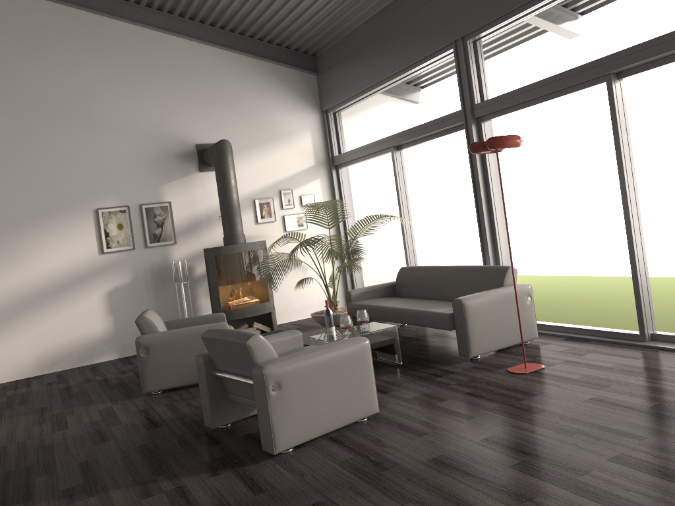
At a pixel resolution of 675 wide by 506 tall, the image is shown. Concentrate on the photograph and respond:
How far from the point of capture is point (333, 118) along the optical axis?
898 centimetres

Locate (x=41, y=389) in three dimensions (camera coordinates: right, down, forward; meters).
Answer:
(-3.13, 1.68, 6.19)

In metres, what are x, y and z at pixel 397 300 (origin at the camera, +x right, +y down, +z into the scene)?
(0.64, 0.75, 6.25)

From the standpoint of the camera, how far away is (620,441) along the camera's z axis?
2.99 m

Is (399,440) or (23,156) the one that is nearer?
(399,440)

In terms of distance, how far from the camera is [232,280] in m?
7.45

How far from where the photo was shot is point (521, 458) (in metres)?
2.94

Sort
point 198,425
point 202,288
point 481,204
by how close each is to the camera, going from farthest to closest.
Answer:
1. point 202,288
2. point 481,204
3. point 198,425

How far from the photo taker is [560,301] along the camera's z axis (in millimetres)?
7233

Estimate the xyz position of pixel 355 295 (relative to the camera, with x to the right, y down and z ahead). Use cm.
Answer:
(21, 74, 667)

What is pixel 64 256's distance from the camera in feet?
23.6

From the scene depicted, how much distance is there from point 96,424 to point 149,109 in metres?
4.54

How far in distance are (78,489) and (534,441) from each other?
2.55 m

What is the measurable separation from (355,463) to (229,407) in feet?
4.05

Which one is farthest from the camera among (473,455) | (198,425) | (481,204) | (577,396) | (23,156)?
(23,156)

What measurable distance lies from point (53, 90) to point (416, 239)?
5.75 m

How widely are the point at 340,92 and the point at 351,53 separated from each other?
0.61 m

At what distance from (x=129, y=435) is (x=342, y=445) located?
1.71m

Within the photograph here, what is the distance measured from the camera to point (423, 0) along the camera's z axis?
6.54m

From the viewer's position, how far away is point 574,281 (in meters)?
8.80

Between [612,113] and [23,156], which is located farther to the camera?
[23,156]

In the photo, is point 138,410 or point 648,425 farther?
point 138,410

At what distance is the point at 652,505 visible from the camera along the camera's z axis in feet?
7.71
